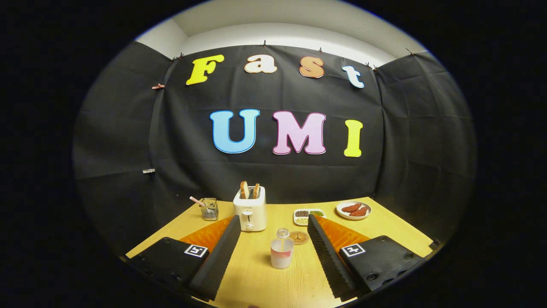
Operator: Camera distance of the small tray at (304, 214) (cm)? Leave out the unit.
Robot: 61.0
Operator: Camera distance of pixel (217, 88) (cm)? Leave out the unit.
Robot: 77.1
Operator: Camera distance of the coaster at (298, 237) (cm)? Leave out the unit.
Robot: 44.9
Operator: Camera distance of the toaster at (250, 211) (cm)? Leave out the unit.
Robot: 46.5
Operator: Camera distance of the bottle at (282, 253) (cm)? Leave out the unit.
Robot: 25.9
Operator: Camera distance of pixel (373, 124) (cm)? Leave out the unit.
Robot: 93.5
